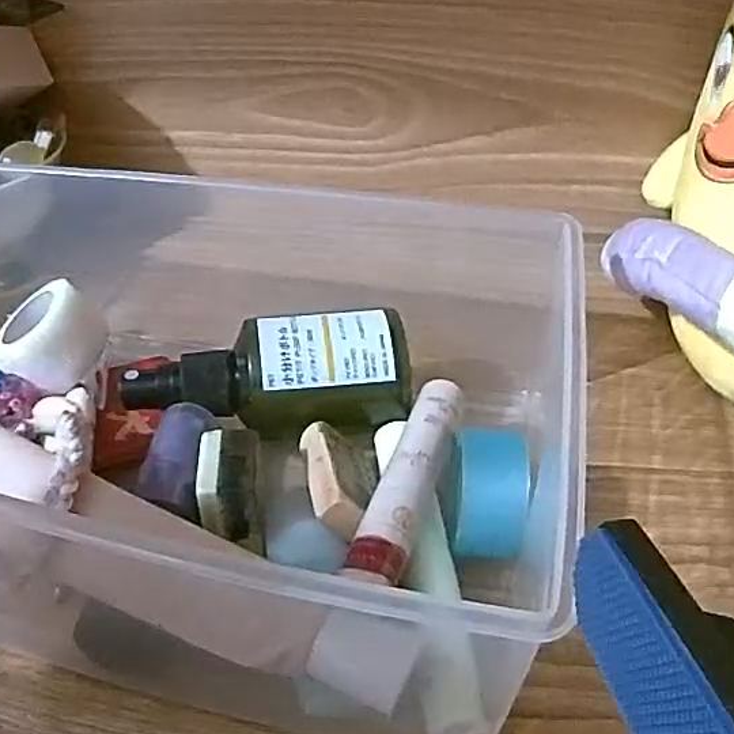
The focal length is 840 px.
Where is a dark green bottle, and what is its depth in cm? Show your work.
Location: (294, 370)
Opposite edges: (118, 390), (409, 364)
Apparent size = sqrt((409 - 118)^2 + (390 - 364)^2) = 292 px
True size: about 9.6 cm
Depth = focal length * true size / apparent size = 840 * 9.6 / 292 = 27.6 cm
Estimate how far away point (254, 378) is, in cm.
26.1
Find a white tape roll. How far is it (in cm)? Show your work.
Location: (53, 339)
Opposite edges: (19, 377), (93, 303)
Apparent size = sqrt((93 - 19)^2 + (377 - 303)^2) = 105 px
True size: about 3.6 cm
Depth = focal length * true size / apparent size = 840 * 3.6 / 105 = 28.8 cm
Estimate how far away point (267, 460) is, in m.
0.261
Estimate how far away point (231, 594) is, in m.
0.163
